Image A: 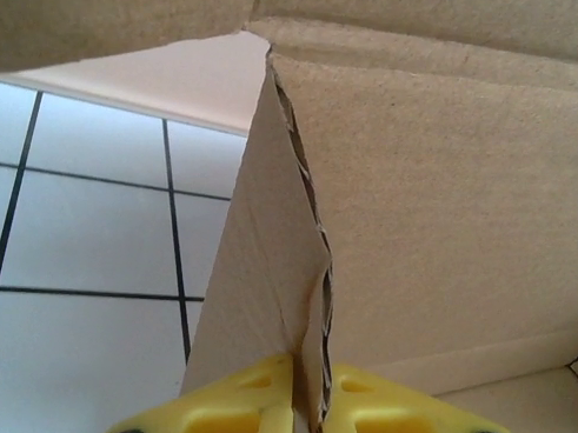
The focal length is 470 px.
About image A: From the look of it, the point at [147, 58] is 0.417 m from the camera.
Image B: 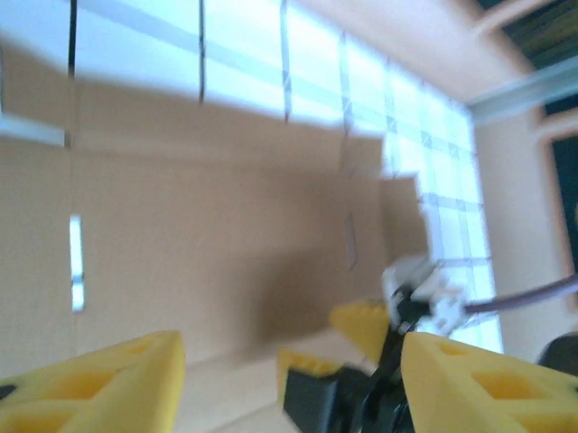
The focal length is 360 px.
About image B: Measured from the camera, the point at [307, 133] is 0.388 m away.
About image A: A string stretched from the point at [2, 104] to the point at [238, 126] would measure 0.205 m.
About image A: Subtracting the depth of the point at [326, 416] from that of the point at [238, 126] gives 0.403 m.
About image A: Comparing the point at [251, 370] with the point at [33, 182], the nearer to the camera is the point at [251, 370].
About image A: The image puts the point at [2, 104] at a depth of 0.350 m.
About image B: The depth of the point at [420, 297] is 0.221 m.
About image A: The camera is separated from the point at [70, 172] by 0.327 m.
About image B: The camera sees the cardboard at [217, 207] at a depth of 0.300 m.
